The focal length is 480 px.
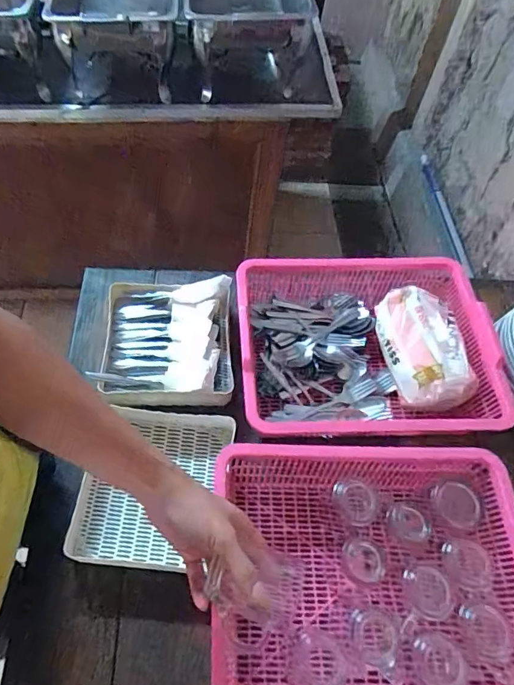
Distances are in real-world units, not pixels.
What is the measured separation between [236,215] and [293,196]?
0.812 meters

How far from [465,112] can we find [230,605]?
5.897 ft

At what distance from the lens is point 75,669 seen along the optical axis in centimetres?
58.9

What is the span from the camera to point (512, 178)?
4.985 feet

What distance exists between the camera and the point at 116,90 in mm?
1055

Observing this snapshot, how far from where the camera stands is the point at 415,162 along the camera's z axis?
195.5 cm

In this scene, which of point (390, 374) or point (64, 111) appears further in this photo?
point (64, 111)

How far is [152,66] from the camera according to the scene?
3.391ft

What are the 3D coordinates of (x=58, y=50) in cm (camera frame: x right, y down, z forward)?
(-40.9, -60.0, 93.9)

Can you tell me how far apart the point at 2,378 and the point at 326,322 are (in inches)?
21.92

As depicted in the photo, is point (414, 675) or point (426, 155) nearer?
point (414, 675)

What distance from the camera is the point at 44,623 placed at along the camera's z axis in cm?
60.3

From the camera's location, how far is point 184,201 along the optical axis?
1.309 meters

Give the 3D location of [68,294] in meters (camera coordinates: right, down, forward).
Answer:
(-0.615, -0.157, 1.503)

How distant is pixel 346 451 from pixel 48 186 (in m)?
1.099

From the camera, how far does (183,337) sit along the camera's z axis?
79.9 cm

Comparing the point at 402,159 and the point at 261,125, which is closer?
the point at 261,125

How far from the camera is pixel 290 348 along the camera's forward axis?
805 mm

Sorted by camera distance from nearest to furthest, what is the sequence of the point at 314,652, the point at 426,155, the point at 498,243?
the point at 314,652 → the point at 498,243 → the point at 426,155

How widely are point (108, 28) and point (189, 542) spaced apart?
40.40 inches

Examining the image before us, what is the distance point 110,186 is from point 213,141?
335 mm

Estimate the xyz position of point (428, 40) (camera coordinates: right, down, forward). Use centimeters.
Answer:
(72.6, -129.7, 210.1)

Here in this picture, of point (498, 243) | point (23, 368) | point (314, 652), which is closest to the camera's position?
point (23, 368)
